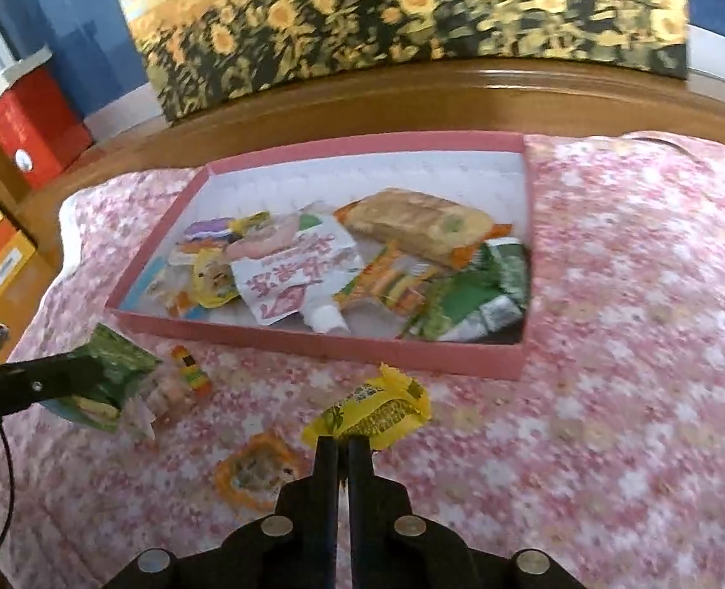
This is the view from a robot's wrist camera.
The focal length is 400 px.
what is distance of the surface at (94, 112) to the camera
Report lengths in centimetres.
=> 49.7cm
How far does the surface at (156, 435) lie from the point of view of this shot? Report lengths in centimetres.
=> 19.6cm
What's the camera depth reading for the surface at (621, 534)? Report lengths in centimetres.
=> 10.9cm
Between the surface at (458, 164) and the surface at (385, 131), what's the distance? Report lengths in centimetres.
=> 6.4cm
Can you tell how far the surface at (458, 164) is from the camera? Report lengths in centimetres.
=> 27.5cm
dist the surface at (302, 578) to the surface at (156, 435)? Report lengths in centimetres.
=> 17.7cm
